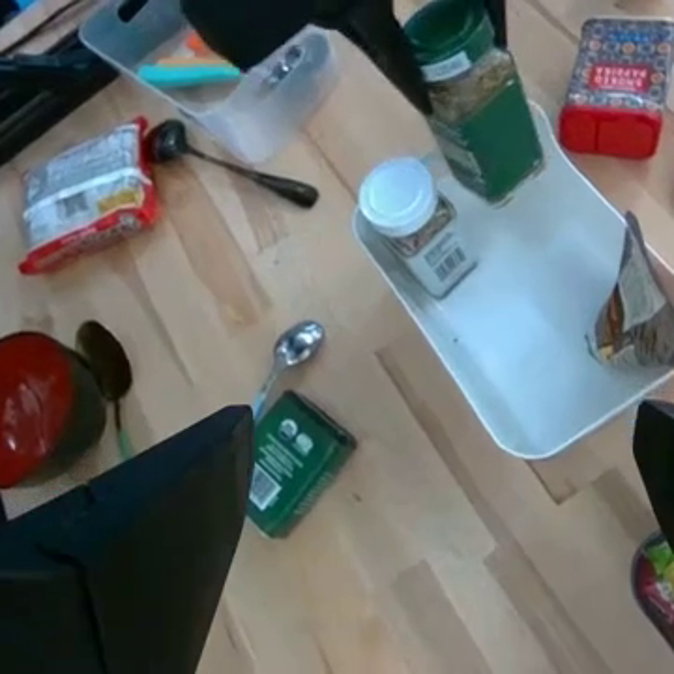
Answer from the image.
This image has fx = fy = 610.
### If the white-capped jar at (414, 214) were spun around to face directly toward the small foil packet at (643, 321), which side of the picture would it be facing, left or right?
Right.

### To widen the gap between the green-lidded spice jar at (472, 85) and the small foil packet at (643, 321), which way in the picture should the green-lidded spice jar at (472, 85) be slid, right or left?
Left.

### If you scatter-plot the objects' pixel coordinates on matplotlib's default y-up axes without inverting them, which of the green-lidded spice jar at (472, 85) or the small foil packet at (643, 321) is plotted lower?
The green-lidded spice jar.

